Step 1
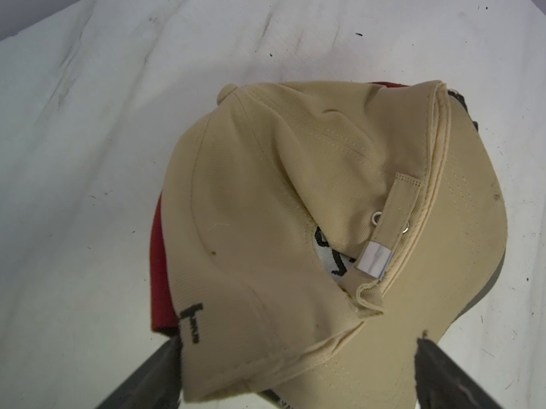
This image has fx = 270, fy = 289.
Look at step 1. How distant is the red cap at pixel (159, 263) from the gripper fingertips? From the fingertips, the distance to the red cap at pixel (159, 263) comes to 6.0 centimeters.
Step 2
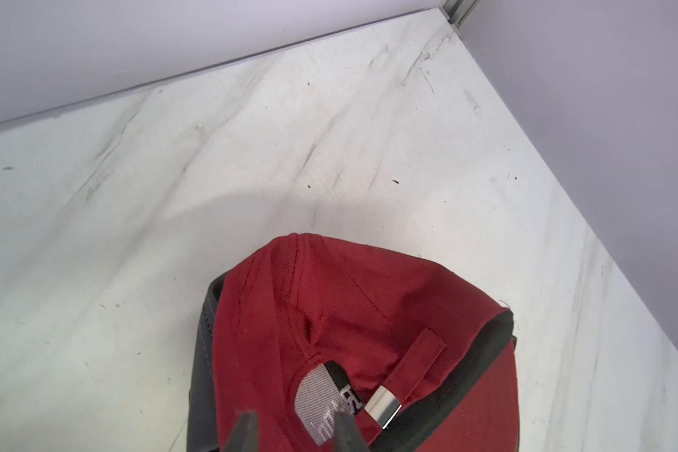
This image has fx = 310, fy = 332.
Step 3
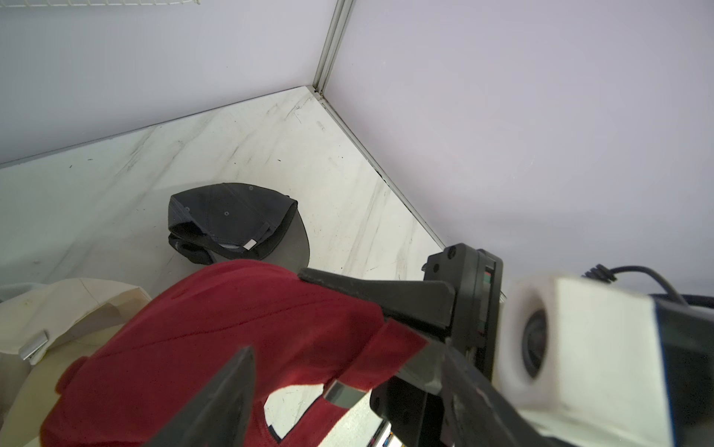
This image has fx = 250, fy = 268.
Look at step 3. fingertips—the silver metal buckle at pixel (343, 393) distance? The distance from the fingertips to the silver metal buckle at pixel (343, 393) is 3.9 centimeters.
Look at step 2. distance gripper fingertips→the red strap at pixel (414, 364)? Distance from the claw tips to the red strap at pixel (414, 364) is estimated at 14.2 centimeters.
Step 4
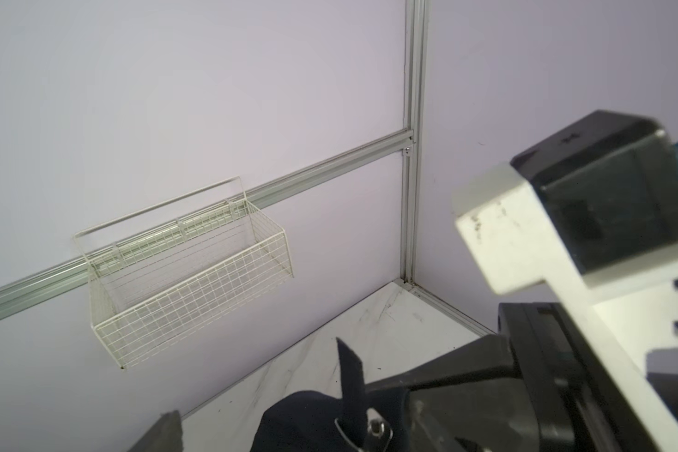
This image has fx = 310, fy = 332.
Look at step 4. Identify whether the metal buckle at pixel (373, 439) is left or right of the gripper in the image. With the gripper as reference, the metal buckle at pixel (373, 439) sits to the right.
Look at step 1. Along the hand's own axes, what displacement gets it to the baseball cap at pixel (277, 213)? In the tool frame, the baseball cap at pixel (277, 213) is offset from the fingertips by 1.5 centimeters left, 0.8 centimeters up and 8.1 centimeters forward.
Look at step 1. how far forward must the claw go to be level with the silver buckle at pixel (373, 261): For the fingertips to be even with the silver buckle at pixel (373, 261), the arm must advance 7.8 centimeters.
